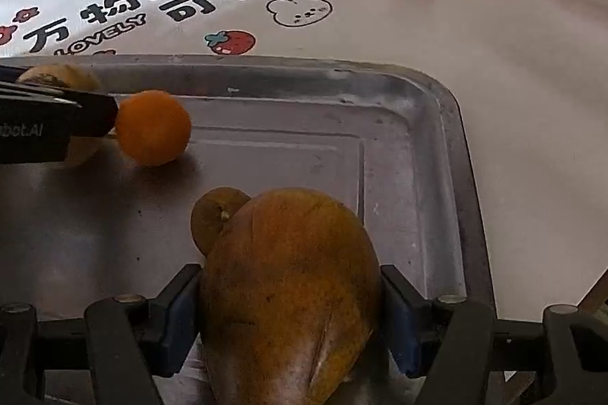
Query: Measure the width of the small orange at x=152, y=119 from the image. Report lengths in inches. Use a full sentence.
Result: The physical width of the small orange at x=152, y=119 comes out to 1.3 inches.
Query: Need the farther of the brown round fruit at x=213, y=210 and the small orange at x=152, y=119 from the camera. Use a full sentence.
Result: Between the brown round fruit at x=213, y=210 and the small orange at x=152, y=119, the greater distance from the camera belongs to the small orange.
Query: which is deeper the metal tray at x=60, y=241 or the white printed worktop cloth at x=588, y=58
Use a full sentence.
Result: Of the metal tray at x=60, y=241 and the white printed worktop cloth at x=588, y=58, the more distant from the viewpoint is the white printed worktop cloth.
